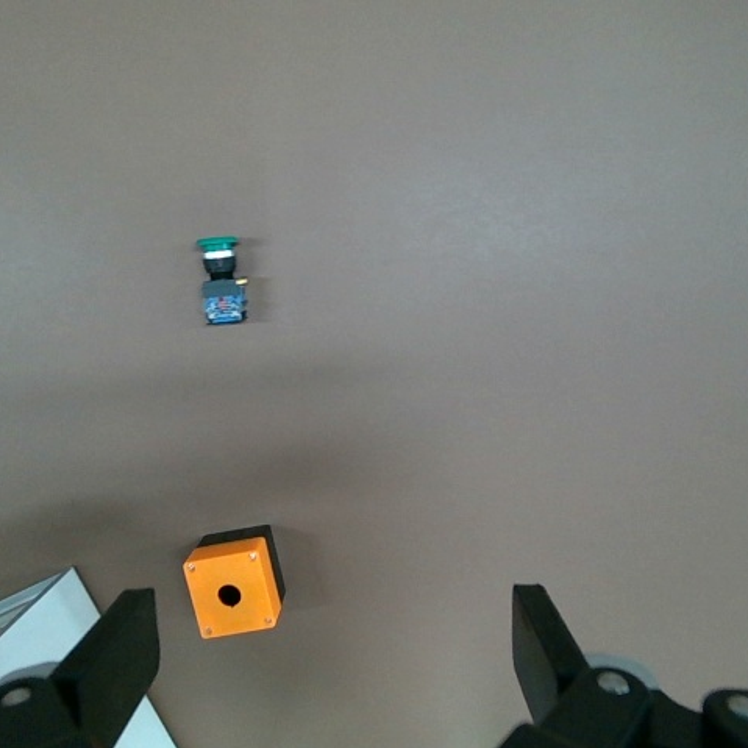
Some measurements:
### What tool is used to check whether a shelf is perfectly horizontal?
A spirit level

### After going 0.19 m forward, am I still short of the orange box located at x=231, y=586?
Yep

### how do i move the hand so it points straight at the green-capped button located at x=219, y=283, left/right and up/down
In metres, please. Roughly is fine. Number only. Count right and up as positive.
(-0.13, +0.10)

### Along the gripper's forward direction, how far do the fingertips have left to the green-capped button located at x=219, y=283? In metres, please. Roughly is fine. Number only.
0.40

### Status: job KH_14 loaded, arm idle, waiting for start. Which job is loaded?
The loaded job is KH_14.

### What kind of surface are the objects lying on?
A plain grey-beige surface

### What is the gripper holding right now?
Nothing

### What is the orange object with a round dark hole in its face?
It is a small box-shaped housing with an orange face and a black back.

